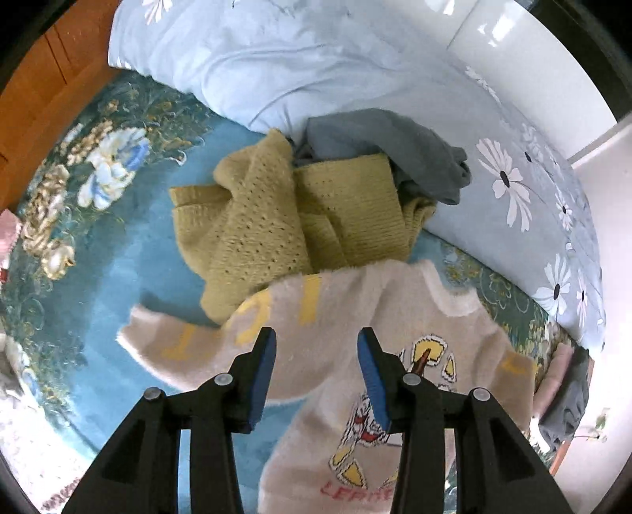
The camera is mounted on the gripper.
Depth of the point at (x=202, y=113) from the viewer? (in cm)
About 37.3 cm.

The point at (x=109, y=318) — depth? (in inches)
It's about 10.7 in away.

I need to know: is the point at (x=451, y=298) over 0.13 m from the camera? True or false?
True

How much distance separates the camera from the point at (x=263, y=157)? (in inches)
About 9.3 in.

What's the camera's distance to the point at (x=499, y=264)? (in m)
0.384 m or so.

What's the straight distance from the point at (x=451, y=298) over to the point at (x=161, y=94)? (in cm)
Around 73.7 cm, point to point.

